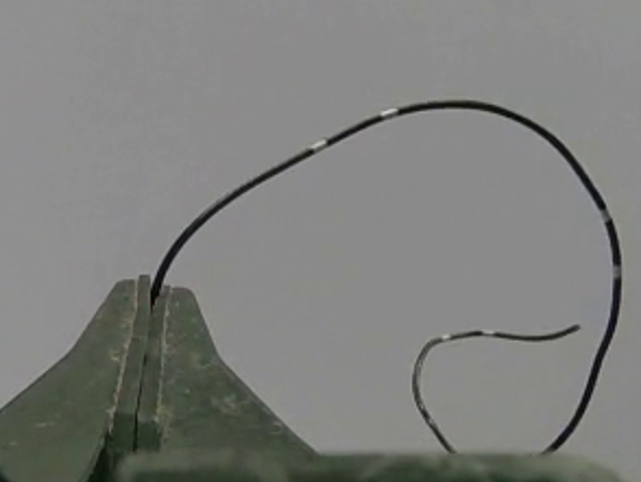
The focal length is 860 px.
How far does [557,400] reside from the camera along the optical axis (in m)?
0.92

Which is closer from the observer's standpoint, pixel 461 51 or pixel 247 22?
pixel 247 22

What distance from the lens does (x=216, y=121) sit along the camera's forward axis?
72.9 cm

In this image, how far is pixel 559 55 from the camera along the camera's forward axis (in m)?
0.80

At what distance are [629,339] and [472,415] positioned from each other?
181 millimetres

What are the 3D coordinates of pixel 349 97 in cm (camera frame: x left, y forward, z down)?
(-2.4, 75.7, -12.7)

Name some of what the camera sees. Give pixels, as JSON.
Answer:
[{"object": "black wire", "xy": [452, 105]}]

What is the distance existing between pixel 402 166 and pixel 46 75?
1.065 ft

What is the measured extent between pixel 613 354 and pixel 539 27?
0.35 meters

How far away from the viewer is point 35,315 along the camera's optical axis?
2.411 ft

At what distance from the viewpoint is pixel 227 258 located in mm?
769

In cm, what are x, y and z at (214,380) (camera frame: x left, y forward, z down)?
(1.2, 9.8, 1.6)

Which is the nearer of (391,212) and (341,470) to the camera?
(341,470)

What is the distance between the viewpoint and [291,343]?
0.81 meters

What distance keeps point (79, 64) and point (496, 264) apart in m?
0.43

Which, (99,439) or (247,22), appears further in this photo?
(247,22)

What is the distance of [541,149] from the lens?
82.3 centimetres

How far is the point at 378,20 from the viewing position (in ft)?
2.43
